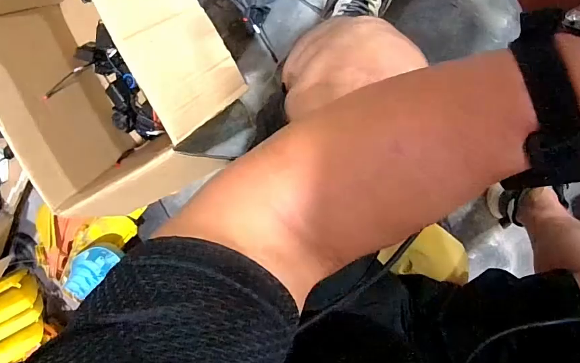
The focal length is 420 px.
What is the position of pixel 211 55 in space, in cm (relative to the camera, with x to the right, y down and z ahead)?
(-11.0, -17.6, 55.8)

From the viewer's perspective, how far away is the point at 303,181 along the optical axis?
20.2 centimetres

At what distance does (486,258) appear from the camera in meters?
0.857

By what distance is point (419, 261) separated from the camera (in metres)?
0.522

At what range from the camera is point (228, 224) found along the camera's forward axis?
192 millimetres

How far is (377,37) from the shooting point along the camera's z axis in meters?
0.261

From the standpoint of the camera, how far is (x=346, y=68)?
254 mm

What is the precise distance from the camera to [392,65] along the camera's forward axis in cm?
24.7

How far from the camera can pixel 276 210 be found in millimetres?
203

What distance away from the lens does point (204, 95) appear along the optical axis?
545mm
